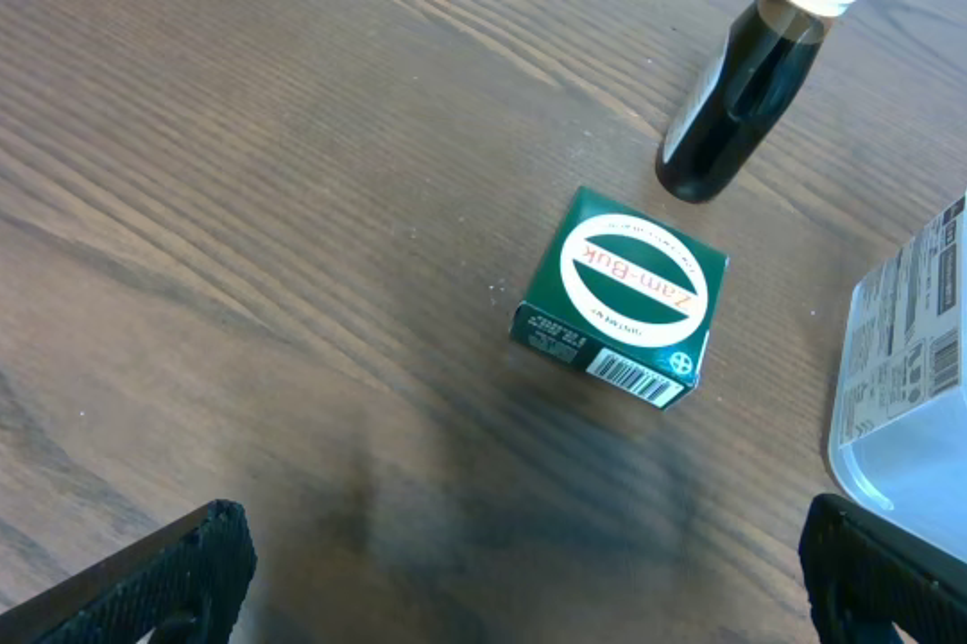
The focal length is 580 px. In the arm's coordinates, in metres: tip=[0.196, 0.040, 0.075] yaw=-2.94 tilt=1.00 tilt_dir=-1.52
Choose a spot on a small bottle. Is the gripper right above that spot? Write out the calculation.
Small bottle: at (753, 77)
Spot straight below the gripper: (437, 586)
Error right in the image: about 0.096 m
Error up in the image: about 0.168 m
Image right, in the arm's axes = (cos(yaw), sin(yaw)) = (cos(-2.94), sin(-2.94)) = (-0.980, -0.200)
Image up, in the arm's axes = (-sin(yaw), cos(yaw)) = (0.200, -0.980)
Move = error right * image right + error up * image up = 0.096 * (-0.980, -0.200) + 0.168 * (0.200, -0.980) = (-0.060, -0.184) m
Target = tip + move = (0.196, 0.040) + (-0.060, -0.184) = (0.136, -0.144) m
Length of the move = sqrt((-0.060)^2 + (-0.184)^2) = 0.194 m
Lined up (within 0.02 m)? 0.194 >= 0.02, so no
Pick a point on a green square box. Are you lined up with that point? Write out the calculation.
Green square box: at (618, 306)
Spot straight below the gripper: (437, 586)
Error right in the image: about 0.053 m
Error up in the image: about 0.087 m
Image right, in the arm's axes = (cos(yaw), sin(yaw)) = (cos(-2.94), sin(-2.94)) = (-0.980, -0.200)
Image up, in the arm's axes = (-sin(yaw), cos(yaw)) = (0.200, -0.980)
Move = error right * image right + error up * image up = 0.053 * (-0.980, -0.200) + 0.087 * (0.200, -0.980) = (-0.035, -0.096) m
Target = tip + move = (0.196, 0.040) + (-0.035, -0.096) = (0.161, -0.056) m
Length of the move = sqrt((-0.035)^2 + (-0.096)^2) = 0.102 m
Lined up (within 0.02 m)? 0.102 >= 0.02, so no
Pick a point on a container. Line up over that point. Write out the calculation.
Container: at (957, 421)
Spot straight below the gripper: (437, 586)
Error right in the image: about 0.131 m
Error up in the image: about 0.038 m
Image right, in the arm's axes = (cos(yaw), sin(yaw)) = (cos(-2.94), sin(-2.94)) = (-0.980, -0.200)
Image up, in the arm's axes = (-sin(yaw), cos(yaw)) = (0.200, -0.980)
Move = error right * image right + error up * image up = 0.131 * (-0.980, -0.200) + 0.038 * (0.200, -0.980) = (-0.121, -0.063) m
Target = tip + move = (0.196, 0.040) + (-0.121, -0.063) = (0.075, -0.023) m
Length of the move = sqrt((-0.121)^2 + (-0.063)^2) = 0.136 m
Lined up already (within 0.02 m)? 0.136 >= 0.02, so no
